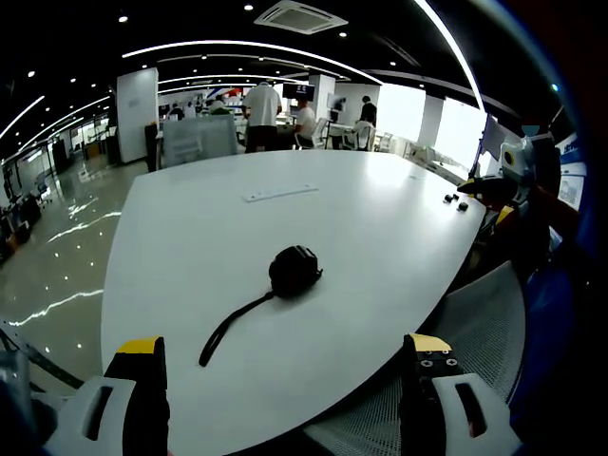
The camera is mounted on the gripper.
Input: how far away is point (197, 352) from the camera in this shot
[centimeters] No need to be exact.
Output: Approx. 25 cm
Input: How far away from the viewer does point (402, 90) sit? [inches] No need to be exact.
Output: Approx. 155 in
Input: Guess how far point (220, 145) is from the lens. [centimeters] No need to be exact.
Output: Approx. 109 cm
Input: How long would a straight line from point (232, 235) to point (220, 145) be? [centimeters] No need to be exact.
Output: Approx. 89 cm
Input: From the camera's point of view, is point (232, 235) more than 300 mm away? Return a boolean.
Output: True
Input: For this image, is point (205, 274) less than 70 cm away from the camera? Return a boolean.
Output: True
